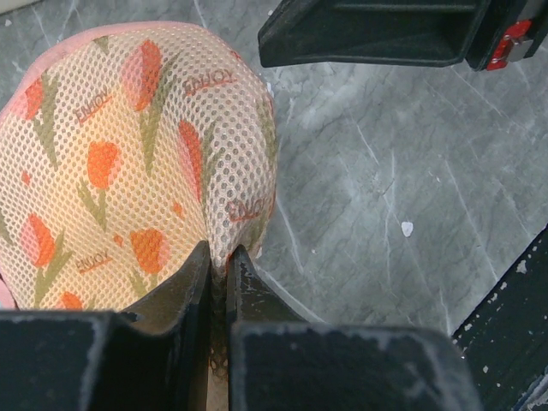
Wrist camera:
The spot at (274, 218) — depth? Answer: 24.8 cm
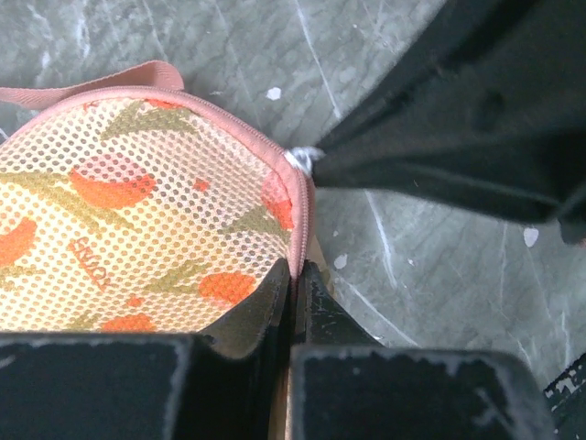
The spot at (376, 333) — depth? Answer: 21.3 cm
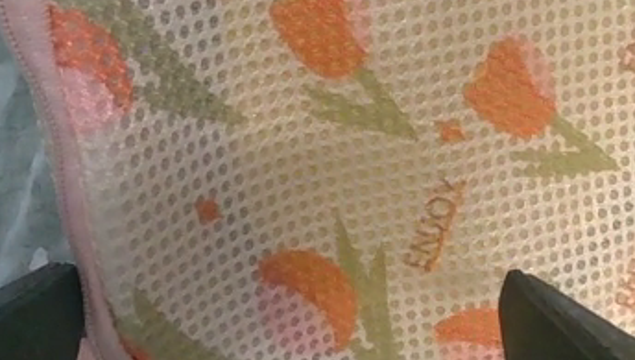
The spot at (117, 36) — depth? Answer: 13.7 cm
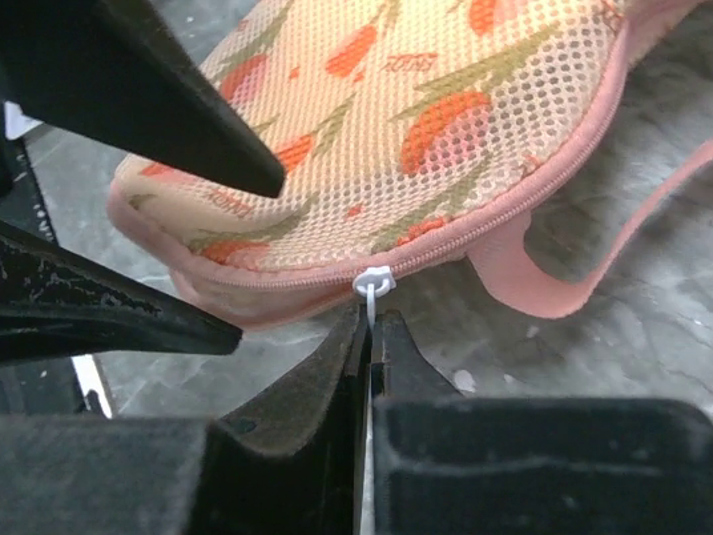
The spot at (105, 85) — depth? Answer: 13.5 cm
